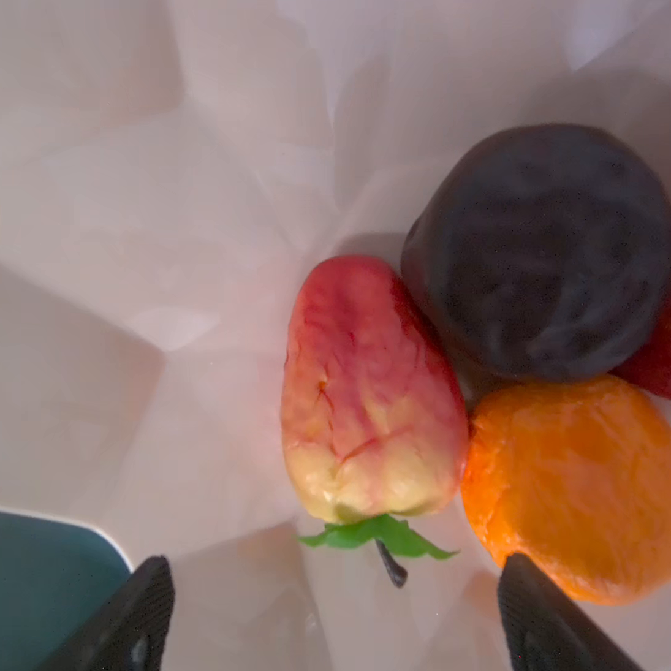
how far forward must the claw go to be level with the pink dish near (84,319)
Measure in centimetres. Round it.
4 cm.

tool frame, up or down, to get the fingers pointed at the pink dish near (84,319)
Up.

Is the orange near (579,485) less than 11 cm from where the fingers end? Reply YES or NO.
YES.

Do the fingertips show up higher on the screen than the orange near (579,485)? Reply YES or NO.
NO.

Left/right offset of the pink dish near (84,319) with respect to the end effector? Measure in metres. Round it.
Left: 0.06 m.

